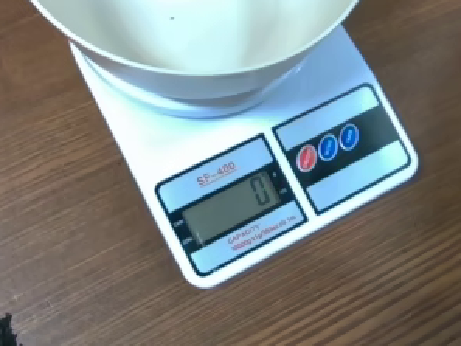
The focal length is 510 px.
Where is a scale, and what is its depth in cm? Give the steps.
Pixel: (256, 165)
Opposite edges: (133, 172), (358, 54)
Span in pixels = √((358 - 133)² + (172 - 54)²) = 254 px
True span ≈ 14.9 cm
Distance from the camera = focal length · true span / span in pixels = 510 · 14.9 / 254 = 29.9 cm
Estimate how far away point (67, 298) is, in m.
0.269
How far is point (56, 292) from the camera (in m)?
0.269
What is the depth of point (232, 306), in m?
0.278
